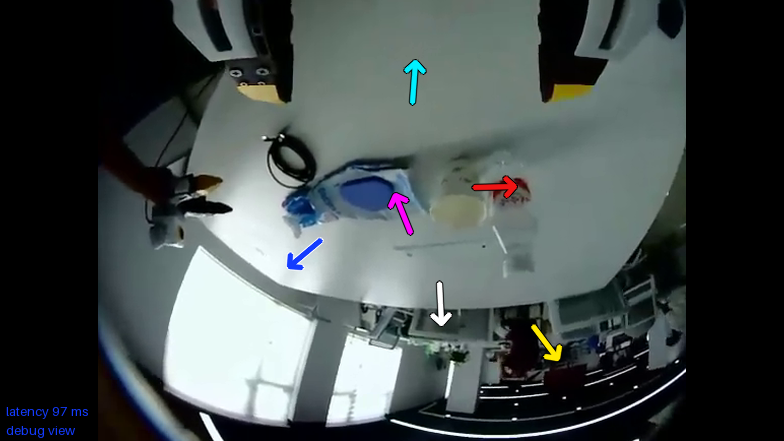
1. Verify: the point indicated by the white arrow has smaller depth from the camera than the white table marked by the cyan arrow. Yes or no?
no
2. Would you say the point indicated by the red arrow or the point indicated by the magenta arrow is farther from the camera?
the point indicated by the magenta arrow
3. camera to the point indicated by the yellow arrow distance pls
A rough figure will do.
about 182cm
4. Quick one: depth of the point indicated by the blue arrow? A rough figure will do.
about 83cm
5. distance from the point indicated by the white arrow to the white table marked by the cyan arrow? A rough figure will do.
about 121cm
